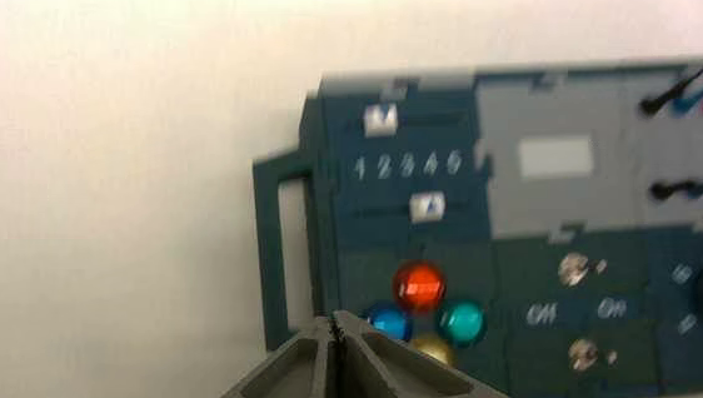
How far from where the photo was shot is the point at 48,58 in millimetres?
350

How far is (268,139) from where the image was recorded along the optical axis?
36.1 centimetres

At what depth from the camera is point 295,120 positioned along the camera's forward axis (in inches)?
14.46

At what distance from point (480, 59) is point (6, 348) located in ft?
1.202

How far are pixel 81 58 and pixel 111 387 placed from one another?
218 mm

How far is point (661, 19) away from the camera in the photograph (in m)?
0.418

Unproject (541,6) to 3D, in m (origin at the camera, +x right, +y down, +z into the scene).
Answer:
(0.131, -0.134, 0.404)

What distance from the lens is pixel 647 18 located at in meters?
0.416

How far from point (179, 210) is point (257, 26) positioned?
13.6 cm

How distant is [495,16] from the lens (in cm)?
39.8

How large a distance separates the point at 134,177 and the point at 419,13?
8.84 inches

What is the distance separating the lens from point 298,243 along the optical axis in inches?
13.81

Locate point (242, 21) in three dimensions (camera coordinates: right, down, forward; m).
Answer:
(-0.075, -0.120, 0.372)

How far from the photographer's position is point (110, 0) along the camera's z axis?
363mm

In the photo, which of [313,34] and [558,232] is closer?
[558,232]

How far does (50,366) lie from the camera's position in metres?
0.315

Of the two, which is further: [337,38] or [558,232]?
[337,38]

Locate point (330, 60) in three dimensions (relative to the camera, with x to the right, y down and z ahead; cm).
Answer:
(-1.5, -9.3, 37.6)

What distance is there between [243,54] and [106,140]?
0.354 ft

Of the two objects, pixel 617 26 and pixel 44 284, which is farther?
pixel 617 26

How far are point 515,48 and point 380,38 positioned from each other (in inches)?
3.72
